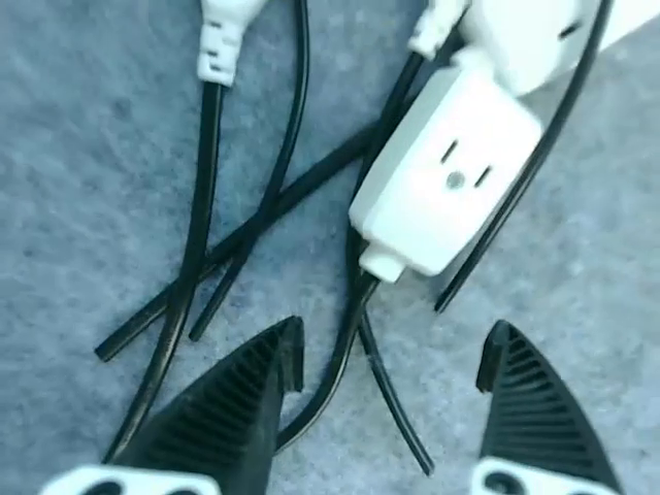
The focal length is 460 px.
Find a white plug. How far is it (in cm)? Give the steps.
Position in the image: (466, 138)
Endpoints: (374, 274), (500, 88)
Size in the image = sqrt((500 - 374)^2 + (274 - 88)^2) = 225 px
Physical size ≈ 5.4 cm
Depth = focal length * physical size / size in the image = 460 * 5.4 / 225 = 11.0 cm
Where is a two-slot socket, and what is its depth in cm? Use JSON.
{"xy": [455, 179], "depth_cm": 11.4}
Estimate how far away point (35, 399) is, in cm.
13.6
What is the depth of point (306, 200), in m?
0.134
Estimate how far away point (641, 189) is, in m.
0.141
